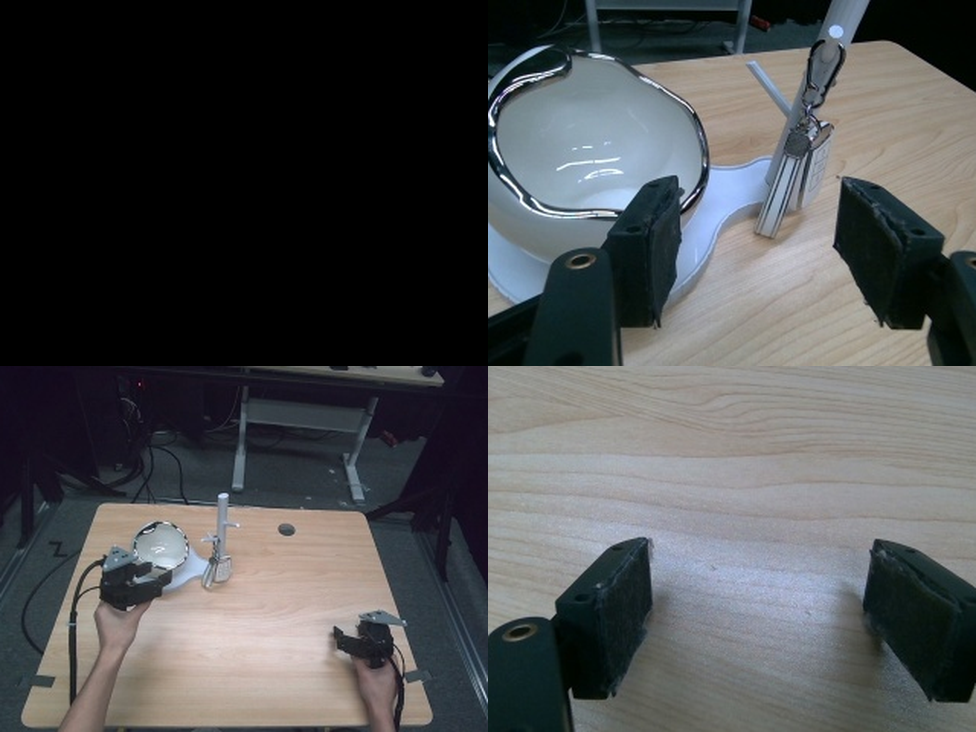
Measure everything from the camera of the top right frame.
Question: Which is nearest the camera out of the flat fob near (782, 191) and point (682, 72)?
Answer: flat fob near (782, 191)

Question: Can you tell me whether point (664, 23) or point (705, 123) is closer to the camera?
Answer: point (705, 123)

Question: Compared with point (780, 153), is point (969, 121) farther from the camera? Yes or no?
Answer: Yes.

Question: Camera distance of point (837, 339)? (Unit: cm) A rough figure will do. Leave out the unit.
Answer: 22

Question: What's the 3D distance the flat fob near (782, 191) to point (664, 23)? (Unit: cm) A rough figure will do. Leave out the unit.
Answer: 204

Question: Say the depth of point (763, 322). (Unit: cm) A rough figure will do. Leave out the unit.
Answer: 22

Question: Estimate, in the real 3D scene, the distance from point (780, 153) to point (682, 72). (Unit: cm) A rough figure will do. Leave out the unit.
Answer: 22

